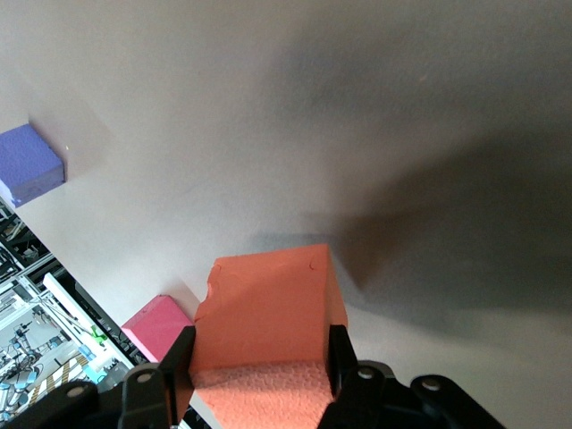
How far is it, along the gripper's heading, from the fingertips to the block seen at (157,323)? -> The block seen at (157,323) is 25.9 cm ahead.
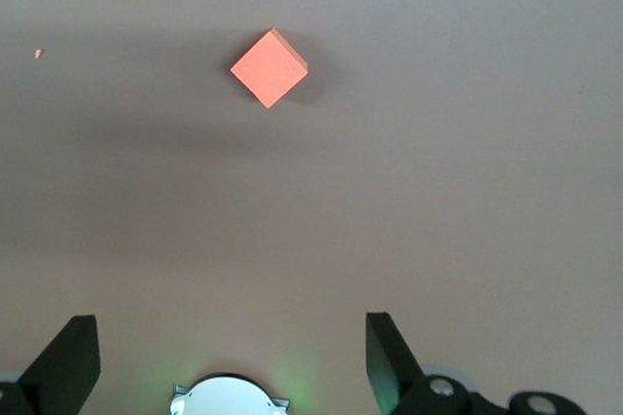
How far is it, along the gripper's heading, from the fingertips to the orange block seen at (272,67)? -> The orange block seen at (272,67) is 33.6 cm ahead.
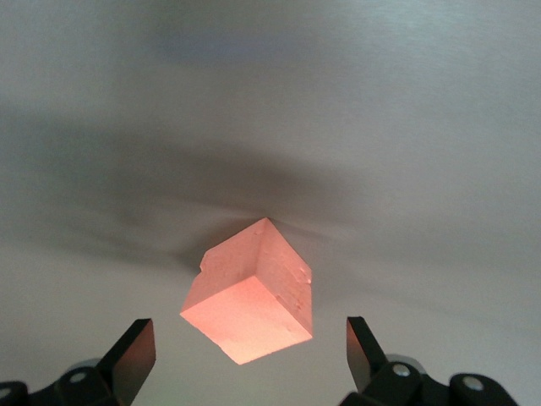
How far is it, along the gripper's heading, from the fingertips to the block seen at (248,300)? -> The block seen at (248,300) is 2.7 cm ahead.
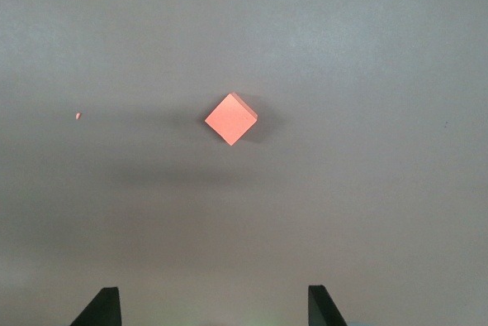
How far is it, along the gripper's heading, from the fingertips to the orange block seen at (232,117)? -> The orange block seen at (232,117) is 35.7 cm ahead.
